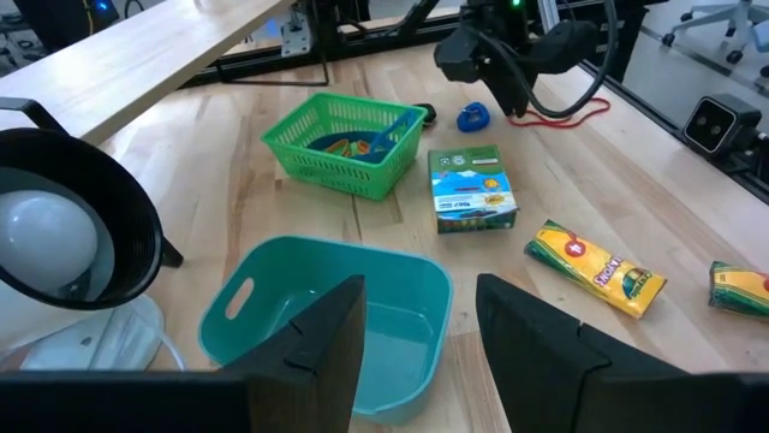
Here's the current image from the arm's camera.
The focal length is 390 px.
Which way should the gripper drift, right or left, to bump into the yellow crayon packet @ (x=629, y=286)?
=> right
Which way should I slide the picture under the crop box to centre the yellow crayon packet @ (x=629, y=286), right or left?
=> left
